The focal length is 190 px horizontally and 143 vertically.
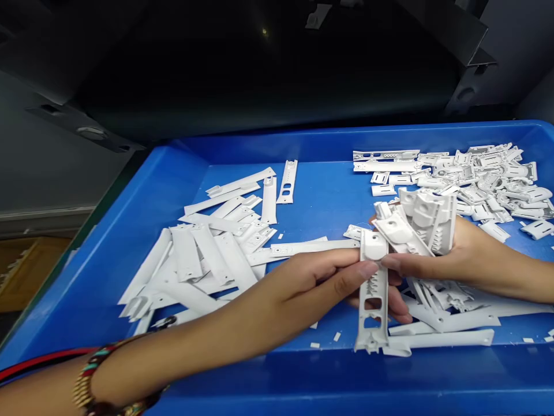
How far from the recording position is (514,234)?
0.153 metres

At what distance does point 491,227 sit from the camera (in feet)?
0.517

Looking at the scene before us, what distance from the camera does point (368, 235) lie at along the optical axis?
115 mm

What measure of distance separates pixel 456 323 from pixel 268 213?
0.283 metres

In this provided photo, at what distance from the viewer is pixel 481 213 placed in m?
0.172

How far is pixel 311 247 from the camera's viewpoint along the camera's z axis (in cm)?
23.4

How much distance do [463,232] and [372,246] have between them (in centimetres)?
6.6

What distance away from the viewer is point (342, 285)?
10.6 cm

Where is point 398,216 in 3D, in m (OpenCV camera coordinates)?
(0.072, 0.007, 0.100)

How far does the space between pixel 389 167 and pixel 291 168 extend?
0.165 meters

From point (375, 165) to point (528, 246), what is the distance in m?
0.257

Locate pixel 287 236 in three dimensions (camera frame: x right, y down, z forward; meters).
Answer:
(0.015, 0.052, 0.279)

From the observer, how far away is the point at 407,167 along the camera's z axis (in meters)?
0.247

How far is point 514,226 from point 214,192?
452 millimetres

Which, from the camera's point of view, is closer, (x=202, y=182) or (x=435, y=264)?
(x=435, y=264)

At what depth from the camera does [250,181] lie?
1.139 feet

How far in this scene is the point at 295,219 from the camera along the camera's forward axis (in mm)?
287

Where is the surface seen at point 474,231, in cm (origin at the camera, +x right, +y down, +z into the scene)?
(13.1, 2.2, 9.1)

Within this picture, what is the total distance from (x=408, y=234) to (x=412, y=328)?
0.519 ft
